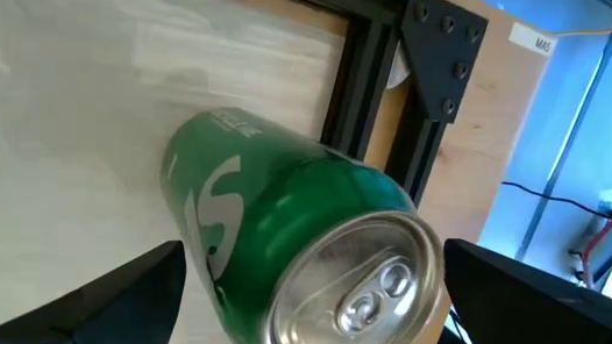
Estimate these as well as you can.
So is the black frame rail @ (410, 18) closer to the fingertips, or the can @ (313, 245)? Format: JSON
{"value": "can"}
